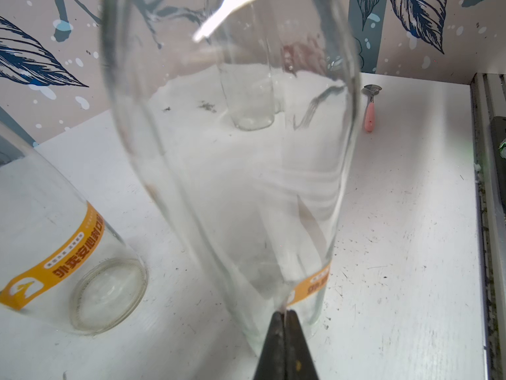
(1) What is the lateral distance, with direction, from the gripper tips to the label at (58, 266)? Tell me briefly.
Solution: 14.4 cm to the left.
(2) The label at (58, 266) — how far ahead of the fingertips along the approach axis? Tell me briefly.
Solution: Roughly 4.5 cm ahead of the tips.
